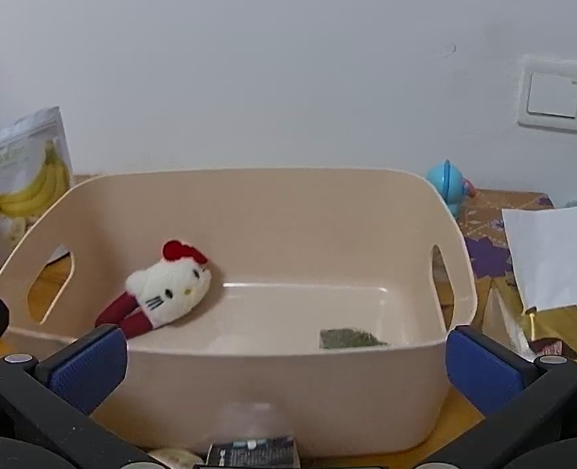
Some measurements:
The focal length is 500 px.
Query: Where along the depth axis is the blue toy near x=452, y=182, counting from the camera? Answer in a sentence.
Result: That's 50.8 centimetres.
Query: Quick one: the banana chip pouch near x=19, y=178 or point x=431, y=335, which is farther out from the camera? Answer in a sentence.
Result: That's the banana chip pouch near x=19, y=178.
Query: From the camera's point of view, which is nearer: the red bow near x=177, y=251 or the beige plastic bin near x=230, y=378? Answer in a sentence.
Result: It's the beige plastic bin.
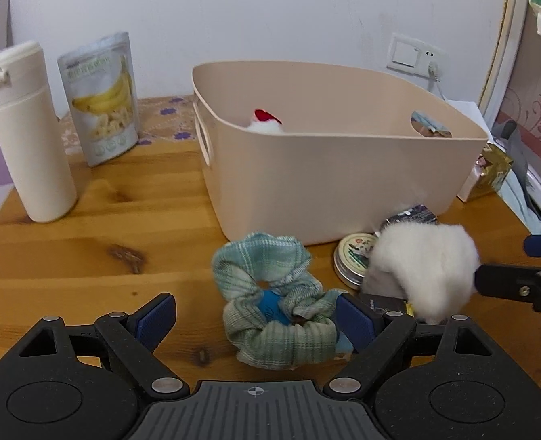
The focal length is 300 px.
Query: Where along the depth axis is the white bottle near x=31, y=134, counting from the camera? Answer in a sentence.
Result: That's 19.0 centimetres.
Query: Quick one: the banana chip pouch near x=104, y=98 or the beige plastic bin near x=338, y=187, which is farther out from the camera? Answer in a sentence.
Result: That's the banana chip pouch.
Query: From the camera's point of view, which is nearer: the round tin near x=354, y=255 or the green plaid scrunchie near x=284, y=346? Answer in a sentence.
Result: It's the green plaid scrunchie.
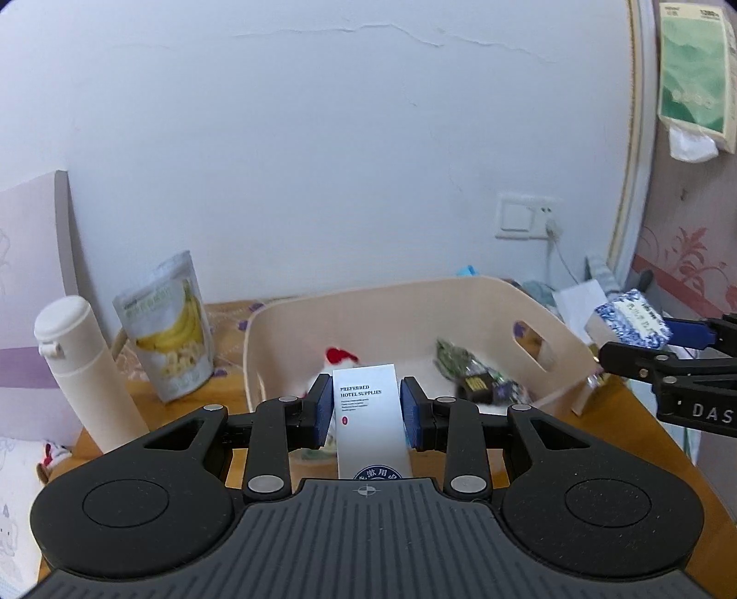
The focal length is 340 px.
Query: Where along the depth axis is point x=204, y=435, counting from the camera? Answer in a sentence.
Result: That's 7.7 centimetres.
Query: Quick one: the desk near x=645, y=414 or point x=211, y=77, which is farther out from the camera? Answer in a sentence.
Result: That's point x=211, y=77.
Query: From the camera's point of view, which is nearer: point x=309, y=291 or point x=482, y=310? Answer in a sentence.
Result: It's point x=482, y=310.
